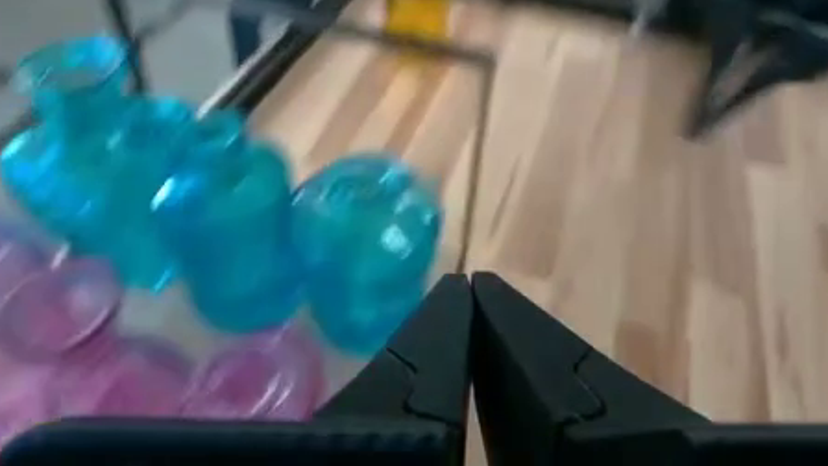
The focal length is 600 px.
<question>narrower than 0.1 meters, the blue vase seen at (365,204)? Return JSON.</question>
<answer>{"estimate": true}</answer>
